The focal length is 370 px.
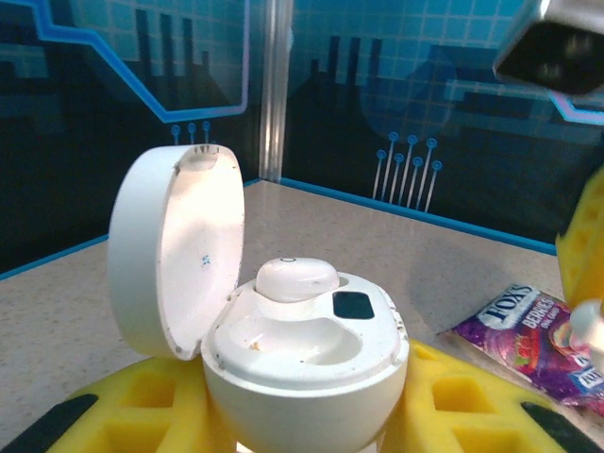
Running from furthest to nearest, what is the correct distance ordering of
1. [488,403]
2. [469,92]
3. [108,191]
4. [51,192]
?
[469,92] > [108,191] > [51,192] > [488,403]

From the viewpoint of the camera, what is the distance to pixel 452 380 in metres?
0.07

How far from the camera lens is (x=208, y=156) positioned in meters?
0.08

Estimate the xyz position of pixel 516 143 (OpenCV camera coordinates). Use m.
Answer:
(0.366, -0.140, 0.621)

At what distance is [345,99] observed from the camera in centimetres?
74.2

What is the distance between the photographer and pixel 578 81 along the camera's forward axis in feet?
0.46

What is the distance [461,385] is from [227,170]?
0.07 m

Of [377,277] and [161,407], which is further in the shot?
[377,277]

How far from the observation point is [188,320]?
0.07 meters

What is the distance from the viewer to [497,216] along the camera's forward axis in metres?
0.67

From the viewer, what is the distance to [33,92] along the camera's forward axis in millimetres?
419

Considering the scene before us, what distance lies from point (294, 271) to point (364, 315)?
20 mm

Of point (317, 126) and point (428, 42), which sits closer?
point (428, 42)

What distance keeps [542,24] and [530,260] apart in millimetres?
519

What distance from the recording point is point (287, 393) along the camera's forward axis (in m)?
0.05

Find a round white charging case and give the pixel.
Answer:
(311, 362)

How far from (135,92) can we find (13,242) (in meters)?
0.26

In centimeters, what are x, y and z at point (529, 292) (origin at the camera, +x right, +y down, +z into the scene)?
(24.1, 7.0, 38.5)
